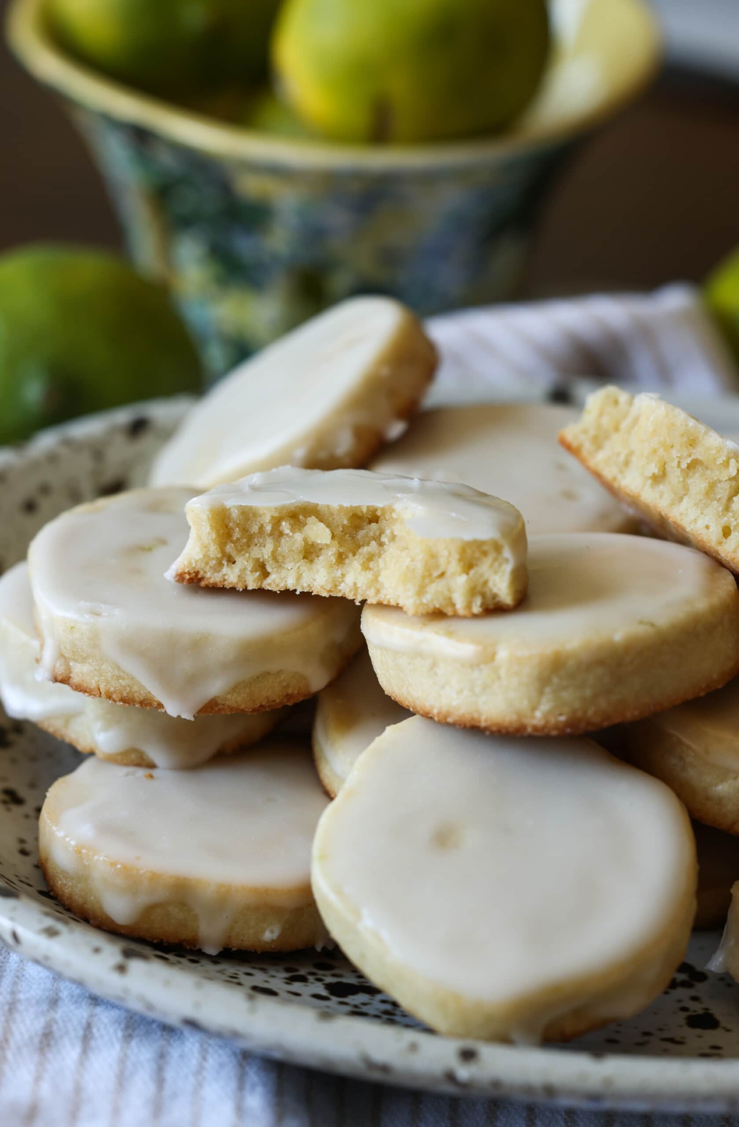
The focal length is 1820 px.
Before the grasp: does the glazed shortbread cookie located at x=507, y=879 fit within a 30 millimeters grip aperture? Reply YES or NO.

NO

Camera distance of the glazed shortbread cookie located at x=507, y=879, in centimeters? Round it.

24 centimeters

